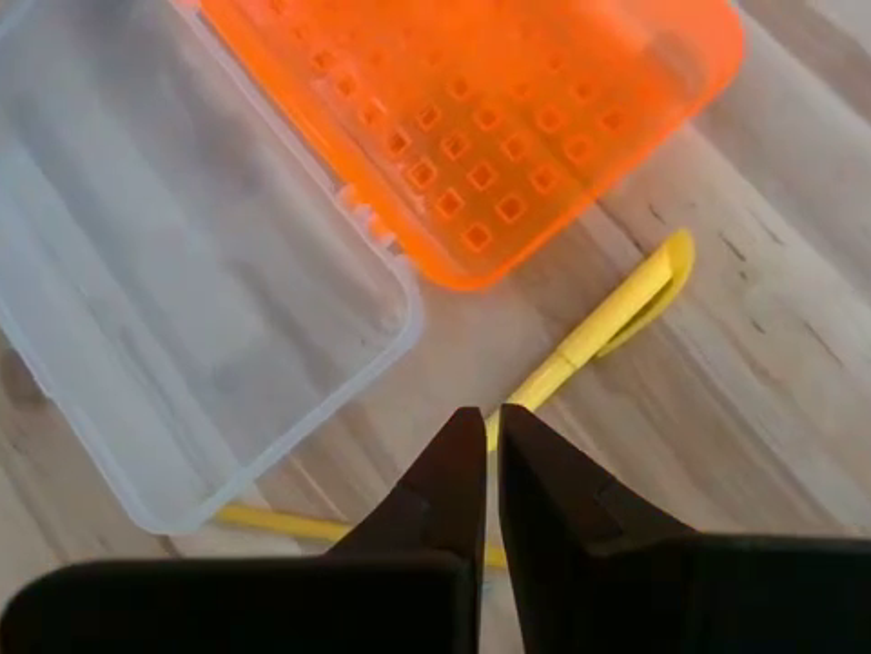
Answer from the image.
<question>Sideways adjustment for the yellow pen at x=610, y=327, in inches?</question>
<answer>2.1 inches right to line up with the yellow pen at x=610, y=327.</answer>
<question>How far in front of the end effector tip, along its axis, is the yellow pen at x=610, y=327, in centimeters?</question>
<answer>Still 10.6 centimeters.</answer>
